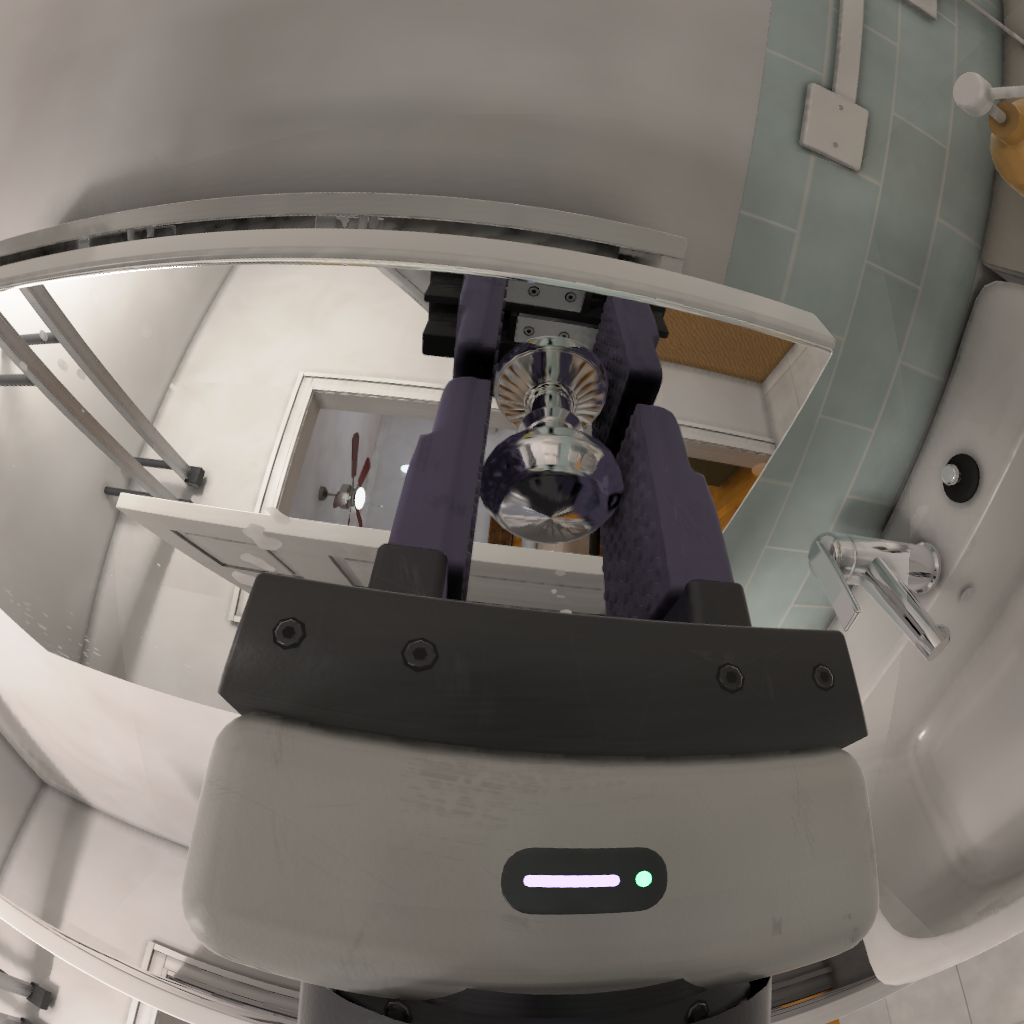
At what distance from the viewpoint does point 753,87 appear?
0.855 feet

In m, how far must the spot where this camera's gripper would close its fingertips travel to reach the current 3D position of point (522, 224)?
0.155

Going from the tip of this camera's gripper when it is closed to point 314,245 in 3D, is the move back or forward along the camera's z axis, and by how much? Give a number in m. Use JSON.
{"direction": "back", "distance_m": 0.030}

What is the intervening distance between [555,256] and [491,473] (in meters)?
0.053

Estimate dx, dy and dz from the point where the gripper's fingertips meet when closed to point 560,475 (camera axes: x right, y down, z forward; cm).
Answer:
(0.0, 0.9, -2.3)

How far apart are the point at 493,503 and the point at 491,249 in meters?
0.059

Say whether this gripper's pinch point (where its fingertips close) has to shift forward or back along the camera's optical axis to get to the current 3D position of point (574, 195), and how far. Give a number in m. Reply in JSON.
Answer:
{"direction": "forward", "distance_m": 0.190}

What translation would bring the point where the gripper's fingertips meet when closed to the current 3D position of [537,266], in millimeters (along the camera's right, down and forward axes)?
(-5, -38, -27)

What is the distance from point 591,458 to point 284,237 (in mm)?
92

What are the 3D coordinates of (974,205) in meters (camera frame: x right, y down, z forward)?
(0.445, -0.295, 0.276)

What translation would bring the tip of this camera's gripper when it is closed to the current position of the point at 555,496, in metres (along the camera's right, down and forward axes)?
(-0.001, 0.013, -0.019)

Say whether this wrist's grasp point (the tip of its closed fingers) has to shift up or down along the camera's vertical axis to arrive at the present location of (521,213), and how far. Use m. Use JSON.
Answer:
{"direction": "up", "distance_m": 0.130}

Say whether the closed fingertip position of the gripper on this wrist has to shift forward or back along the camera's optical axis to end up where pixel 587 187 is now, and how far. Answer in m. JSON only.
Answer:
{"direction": "forward", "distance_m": 0.186}

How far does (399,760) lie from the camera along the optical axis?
5.3 centimetres

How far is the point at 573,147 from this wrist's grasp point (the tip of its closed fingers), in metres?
0.302

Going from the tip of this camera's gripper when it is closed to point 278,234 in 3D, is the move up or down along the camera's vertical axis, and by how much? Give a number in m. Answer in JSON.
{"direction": "up", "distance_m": 0.053}

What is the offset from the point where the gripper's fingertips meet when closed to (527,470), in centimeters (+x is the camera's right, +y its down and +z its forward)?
(-0.7, 0.8, -2.2)

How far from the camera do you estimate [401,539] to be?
81mm

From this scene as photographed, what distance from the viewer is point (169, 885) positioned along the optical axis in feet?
3.270

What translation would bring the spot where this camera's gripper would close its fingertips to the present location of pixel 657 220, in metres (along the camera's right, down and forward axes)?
(0.099, -0.202, 0.197)
